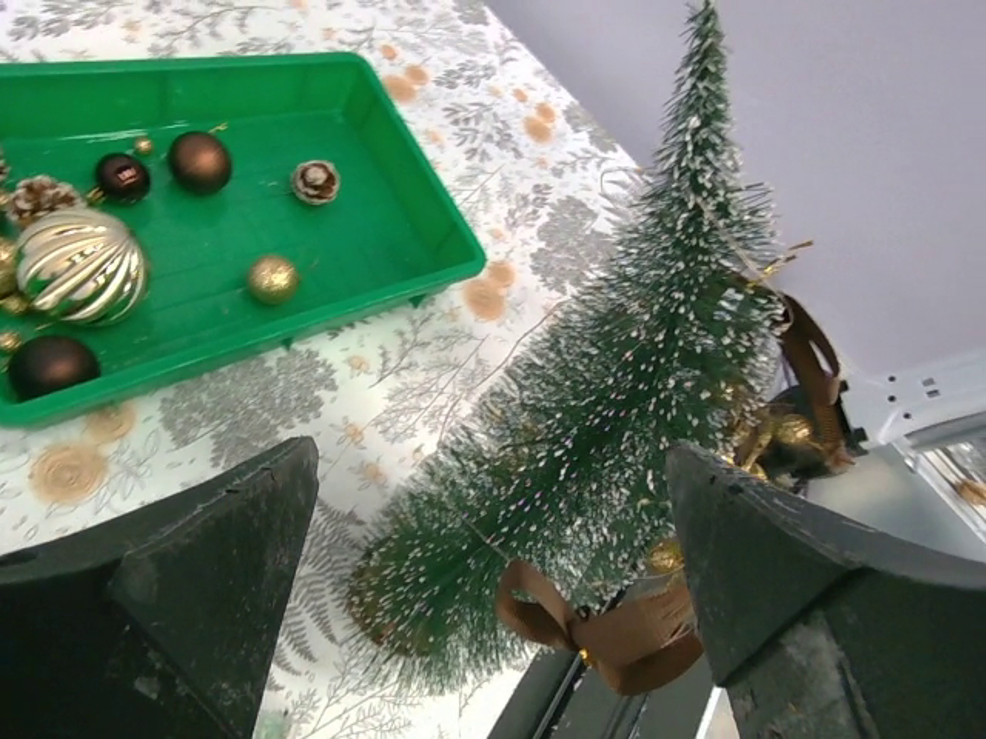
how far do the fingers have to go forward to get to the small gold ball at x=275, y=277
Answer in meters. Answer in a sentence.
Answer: The forward distance from the fingertips along the gripper's pointing direction to the small gold ball at x=275, y=277 is 0.271 m.
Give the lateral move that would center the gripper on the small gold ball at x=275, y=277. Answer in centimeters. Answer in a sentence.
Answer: Seen from the wrist camera, the small gold ball at x=275, y=277 is offset from the fingertips by 16.9 cm left.
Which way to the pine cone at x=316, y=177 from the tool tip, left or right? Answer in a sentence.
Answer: Measured against the claw, the pine cone at x=316, y=177 lies left.
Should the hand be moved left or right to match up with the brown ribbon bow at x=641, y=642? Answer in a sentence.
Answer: From the hand's current position, the brown ribbon bow at x=641, y=642 is to the right.
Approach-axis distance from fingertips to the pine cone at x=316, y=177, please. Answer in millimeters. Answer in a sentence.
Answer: To be level with the pine cone at x=316, y=177, the gripper must still advance 378 mm.
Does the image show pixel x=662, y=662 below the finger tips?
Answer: Yes.
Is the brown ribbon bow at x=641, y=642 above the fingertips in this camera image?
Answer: No.
